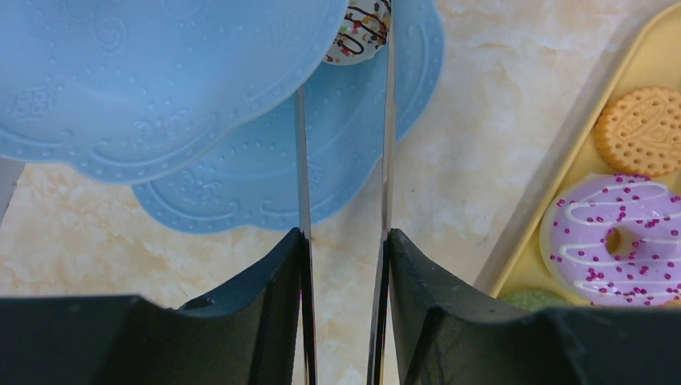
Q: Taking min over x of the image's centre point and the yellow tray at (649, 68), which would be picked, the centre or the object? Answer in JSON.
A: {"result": "the centre"}
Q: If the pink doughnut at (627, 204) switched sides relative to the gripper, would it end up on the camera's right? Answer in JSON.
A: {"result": "no"}
